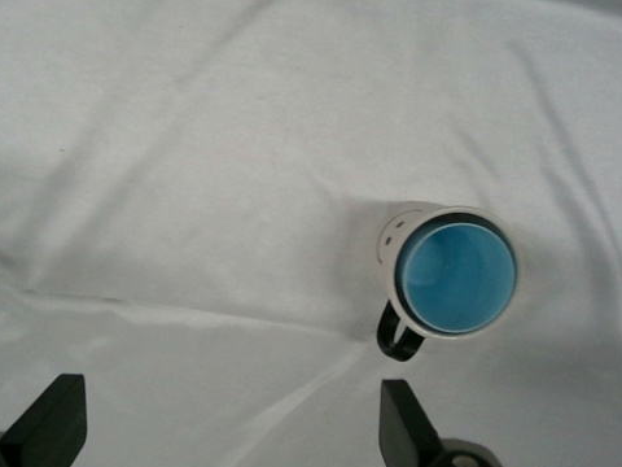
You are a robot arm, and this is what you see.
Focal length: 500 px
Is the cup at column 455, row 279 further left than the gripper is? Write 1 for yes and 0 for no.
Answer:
0
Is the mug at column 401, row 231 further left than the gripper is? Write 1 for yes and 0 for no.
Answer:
0
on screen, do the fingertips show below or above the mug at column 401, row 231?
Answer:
The fingertips appear below the mug at column 401, row 231 in the image.
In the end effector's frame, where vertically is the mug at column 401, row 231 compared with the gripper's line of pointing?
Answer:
Move 3cm up.
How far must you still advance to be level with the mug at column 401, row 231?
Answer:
19cm more.
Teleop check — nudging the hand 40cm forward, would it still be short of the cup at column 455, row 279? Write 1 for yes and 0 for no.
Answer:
0
